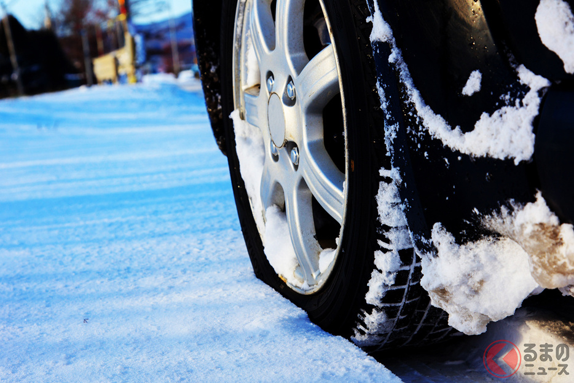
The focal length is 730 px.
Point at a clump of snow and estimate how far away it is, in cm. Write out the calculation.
Location: (250, 163)
Endpoints: (238, 109), (263, 243)
Size in pixels = √((263 - 238)² + (243 - 109)²) = 136 px
Real size ≈ 17.4 cm
Distance from the camera = focal length × real size / size in pixels = 730 × 17.4 / 136 = 93.4 cm
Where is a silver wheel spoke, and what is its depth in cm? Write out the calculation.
Location: (302, 230)
Endpoints: (296, 182), (311, 283)
Size in pixels = √((311 - 296)² + (283 - 182)²) = 102 px
Real size ≈ 11.3 cm
Distance from the camera = focal length × real size / size in pixels = 730 × 11.3 / 102 = 80.9 cm
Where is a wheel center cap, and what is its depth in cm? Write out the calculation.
Location: (276, 120)
Endpoints: (274, 93), (279, 147)
Size in pixels = √((279 - 274)² + (147 - 93)²) = 54 px
Real size ≈ 6.1 cm
Distance from the camera = focal length × real size / size in pixels = 730 × 6.1 / 54 = 82.5 cm
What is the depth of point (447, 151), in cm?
60.3
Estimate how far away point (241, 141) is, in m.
0.937
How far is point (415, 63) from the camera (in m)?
0.610
